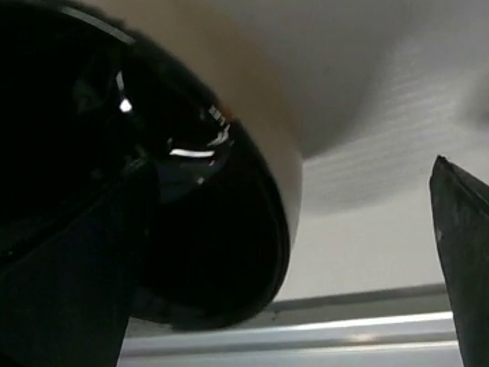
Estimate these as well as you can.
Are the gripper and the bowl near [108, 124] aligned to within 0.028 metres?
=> no
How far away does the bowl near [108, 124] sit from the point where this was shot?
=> I'd say 0.19 metres.
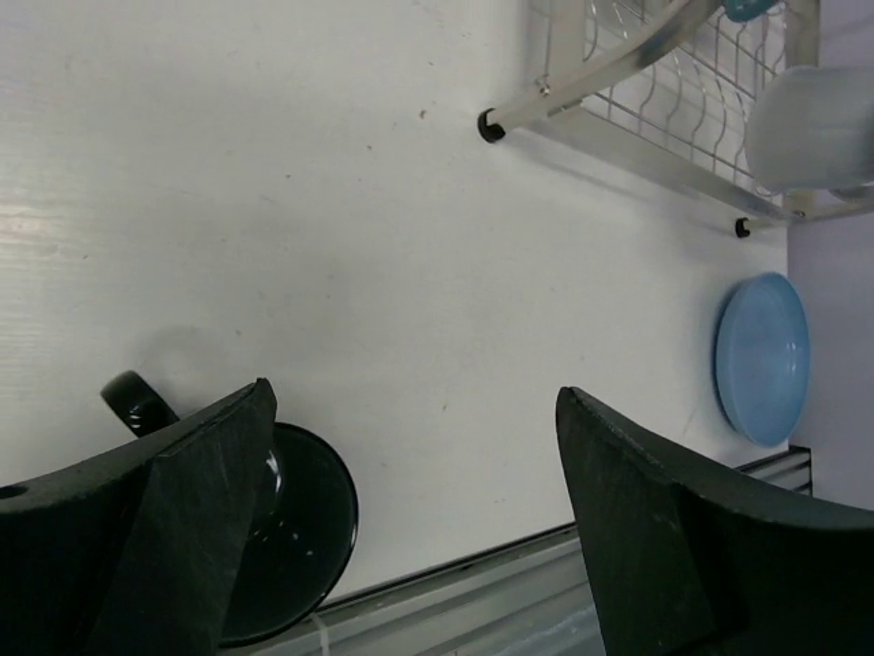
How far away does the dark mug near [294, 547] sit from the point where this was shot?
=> I'd say 0.25 metres.
